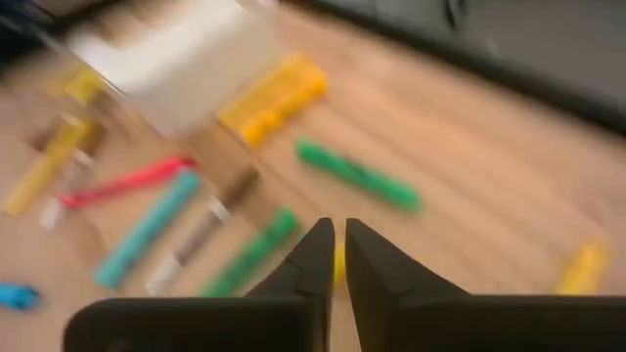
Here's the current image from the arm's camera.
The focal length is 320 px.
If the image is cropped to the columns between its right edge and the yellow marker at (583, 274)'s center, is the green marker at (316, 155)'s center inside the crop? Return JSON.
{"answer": "no"}
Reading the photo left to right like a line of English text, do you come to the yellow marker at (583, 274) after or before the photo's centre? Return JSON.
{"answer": "after"}
